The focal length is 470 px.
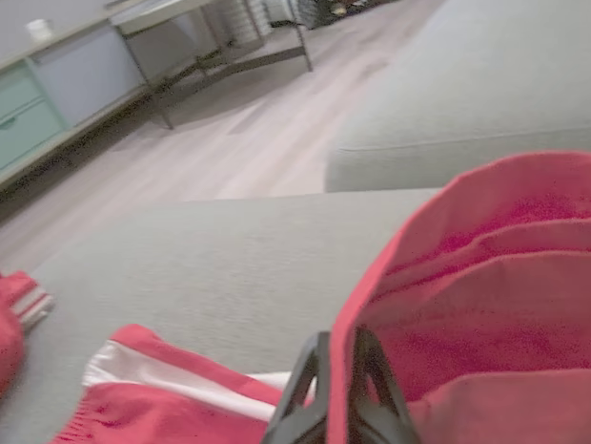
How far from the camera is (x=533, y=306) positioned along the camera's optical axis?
116 millimetres

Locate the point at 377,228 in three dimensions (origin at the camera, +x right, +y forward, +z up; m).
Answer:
(0.061, 0.348, -0.005)

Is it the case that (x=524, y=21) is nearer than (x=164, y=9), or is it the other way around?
(x=524, y=21)

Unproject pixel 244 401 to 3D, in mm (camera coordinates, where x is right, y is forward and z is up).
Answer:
(-22, 190, -75)

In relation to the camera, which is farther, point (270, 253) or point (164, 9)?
point (164, 9)

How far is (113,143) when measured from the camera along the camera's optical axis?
2.52 metres

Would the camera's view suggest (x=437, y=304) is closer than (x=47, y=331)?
Yes

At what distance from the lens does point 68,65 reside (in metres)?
2.34

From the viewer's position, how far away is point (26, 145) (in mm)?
2168

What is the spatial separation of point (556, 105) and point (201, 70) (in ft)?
8.97

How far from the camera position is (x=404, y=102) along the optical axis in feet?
1.98

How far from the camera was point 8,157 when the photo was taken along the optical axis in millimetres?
2107

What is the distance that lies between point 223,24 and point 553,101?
296.0cm

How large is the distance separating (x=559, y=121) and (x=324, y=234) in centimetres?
28.1

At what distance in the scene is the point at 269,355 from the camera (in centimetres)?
26.4

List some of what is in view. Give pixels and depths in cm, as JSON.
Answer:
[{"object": "red shorts", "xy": [537, 337], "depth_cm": 12.1}]

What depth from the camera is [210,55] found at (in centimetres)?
302.0

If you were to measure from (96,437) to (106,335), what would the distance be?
0.17m
